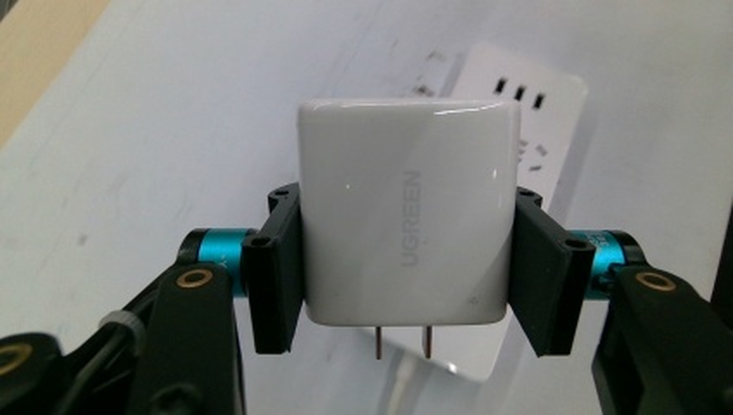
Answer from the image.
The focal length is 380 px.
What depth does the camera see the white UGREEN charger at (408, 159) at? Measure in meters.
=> 0.09
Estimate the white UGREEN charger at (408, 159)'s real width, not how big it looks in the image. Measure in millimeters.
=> 51
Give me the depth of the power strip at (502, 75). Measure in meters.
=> 0.26
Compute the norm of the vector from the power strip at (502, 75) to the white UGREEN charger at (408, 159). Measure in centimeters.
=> 21
